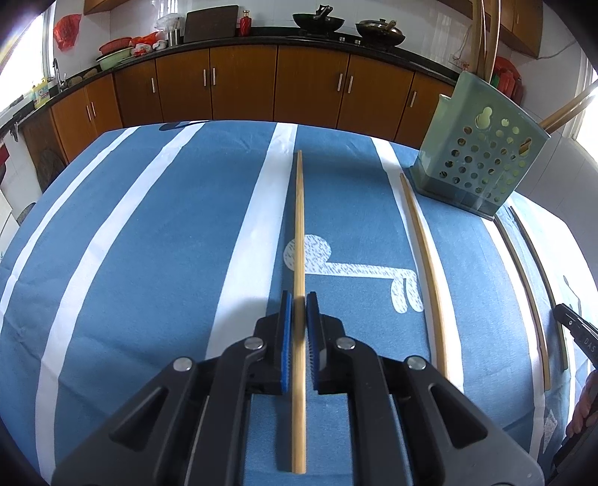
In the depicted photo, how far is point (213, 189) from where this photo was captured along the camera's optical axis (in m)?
0.182

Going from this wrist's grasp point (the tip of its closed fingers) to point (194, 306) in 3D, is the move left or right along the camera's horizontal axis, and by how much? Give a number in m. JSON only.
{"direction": "left", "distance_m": 0.059}

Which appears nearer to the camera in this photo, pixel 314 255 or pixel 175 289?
pixel 175 289

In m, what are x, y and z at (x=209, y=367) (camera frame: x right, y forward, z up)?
(-0.031, 0.067, -0.043)

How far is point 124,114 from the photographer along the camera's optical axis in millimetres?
1056

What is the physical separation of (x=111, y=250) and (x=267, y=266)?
0.123m

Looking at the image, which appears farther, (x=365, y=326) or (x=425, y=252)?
(x=425, y=252)

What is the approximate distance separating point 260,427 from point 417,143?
1543 mm

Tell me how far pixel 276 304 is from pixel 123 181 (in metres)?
0.206

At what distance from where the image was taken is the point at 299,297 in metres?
0.122

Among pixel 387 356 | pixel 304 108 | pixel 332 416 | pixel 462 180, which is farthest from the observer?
pixel 304 108

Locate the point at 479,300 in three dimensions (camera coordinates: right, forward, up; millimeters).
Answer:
(146, 138, -46)

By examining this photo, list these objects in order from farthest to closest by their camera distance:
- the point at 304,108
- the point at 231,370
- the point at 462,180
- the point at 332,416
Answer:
the point at 304,108 → the point at 462,180 → the point at 332,416 → the point at 231,370

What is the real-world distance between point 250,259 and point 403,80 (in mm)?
1324

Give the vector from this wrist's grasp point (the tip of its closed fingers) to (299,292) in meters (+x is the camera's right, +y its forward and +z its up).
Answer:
(0.001, -0.006, 0.008)

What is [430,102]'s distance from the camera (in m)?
0.976

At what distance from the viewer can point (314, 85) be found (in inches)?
39.77

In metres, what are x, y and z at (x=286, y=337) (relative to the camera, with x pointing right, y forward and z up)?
(-0.004, 0.083, -0.036)

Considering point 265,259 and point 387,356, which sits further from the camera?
point 265,259

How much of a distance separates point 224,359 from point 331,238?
0.377 feet

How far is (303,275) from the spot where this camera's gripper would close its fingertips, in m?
0.017

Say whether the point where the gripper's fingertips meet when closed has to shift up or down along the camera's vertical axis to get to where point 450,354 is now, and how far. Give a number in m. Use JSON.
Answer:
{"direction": "down", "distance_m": 0.036}

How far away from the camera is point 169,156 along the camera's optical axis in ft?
0.695

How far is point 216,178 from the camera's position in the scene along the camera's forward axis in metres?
0.192

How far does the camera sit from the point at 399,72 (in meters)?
0.880

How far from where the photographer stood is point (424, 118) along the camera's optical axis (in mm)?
1067

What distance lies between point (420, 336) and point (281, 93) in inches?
50.85
